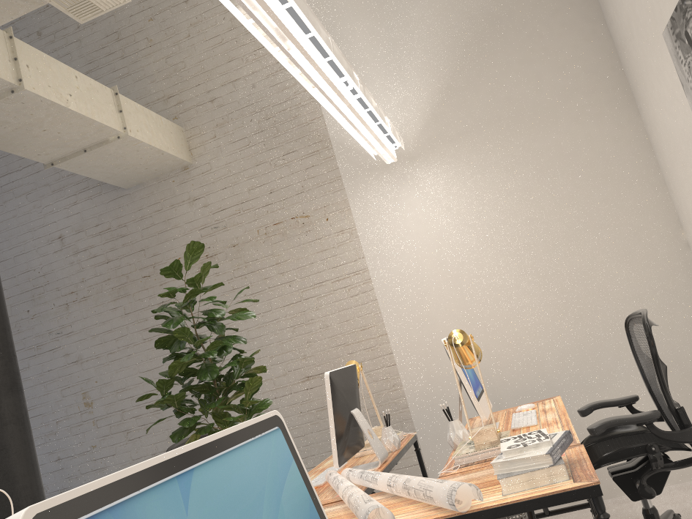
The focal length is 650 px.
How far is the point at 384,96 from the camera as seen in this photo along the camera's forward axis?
4578 millimetres

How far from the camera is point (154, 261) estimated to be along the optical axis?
4961 millimetres

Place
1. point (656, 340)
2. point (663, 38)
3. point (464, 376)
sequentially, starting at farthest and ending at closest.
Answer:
point (656, 340), point (663, 38), point (464, 376)

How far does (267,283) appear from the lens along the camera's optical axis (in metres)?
4.70

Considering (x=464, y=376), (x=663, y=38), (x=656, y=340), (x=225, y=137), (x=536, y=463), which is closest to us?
(x=536, y=463)

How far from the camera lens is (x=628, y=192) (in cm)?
410

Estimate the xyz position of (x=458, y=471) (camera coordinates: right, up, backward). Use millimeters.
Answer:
(416, -788, -2404)

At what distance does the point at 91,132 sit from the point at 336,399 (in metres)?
2.30

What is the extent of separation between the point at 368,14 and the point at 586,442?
3200 mm

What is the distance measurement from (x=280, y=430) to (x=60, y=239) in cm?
487

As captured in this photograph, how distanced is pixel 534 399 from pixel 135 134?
3.10 meters

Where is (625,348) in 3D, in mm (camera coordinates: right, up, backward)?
(1745, -557, -4033)

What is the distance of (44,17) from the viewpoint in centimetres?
541

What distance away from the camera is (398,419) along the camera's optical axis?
4.37 metres

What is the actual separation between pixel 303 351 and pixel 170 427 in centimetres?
119

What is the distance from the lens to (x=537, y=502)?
1.80 meters

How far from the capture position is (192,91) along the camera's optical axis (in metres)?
4.99

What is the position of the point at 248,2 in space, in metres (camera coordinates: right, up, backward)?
(-0.30, 0.80, -2.03)

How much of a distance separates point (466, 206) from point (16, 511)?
10.7 feet

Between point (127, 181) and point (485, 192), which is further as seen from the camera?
point (127, 181)

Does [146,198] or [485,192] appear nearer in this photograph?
[485,192]

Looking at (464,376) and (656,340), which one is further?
(656,340)

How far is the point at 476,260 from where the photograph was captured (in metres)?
4.32
